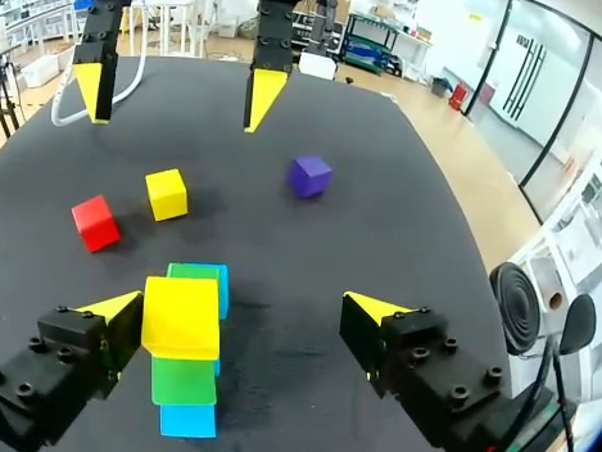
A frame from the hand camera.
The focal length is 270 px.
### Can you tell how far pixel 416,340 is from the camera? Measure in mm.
74

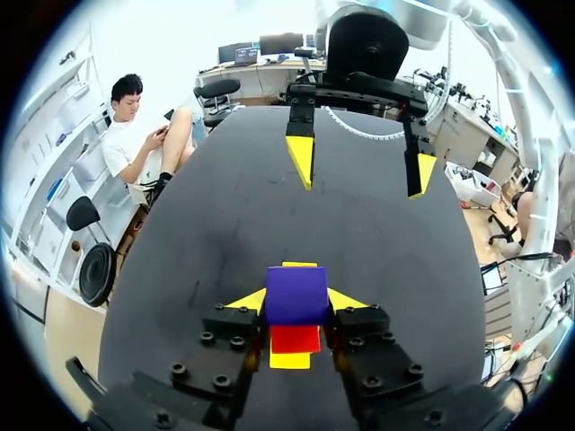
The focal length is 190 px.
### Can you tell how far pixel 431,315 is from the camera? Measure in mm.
200

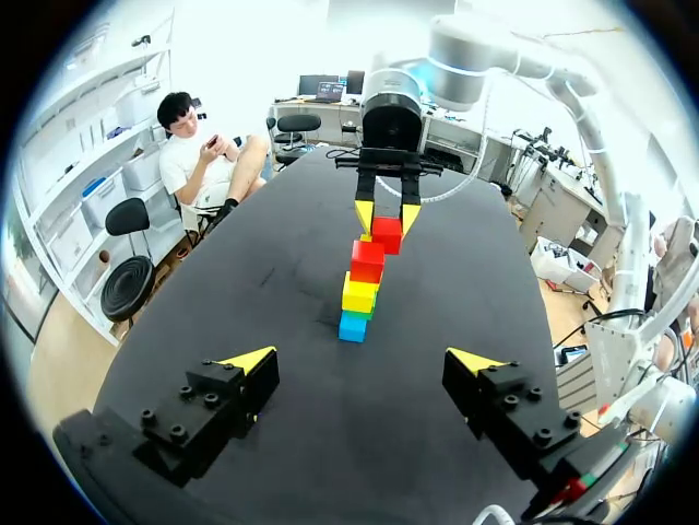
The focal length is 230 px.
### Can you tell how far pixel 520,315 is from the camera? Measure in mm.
325

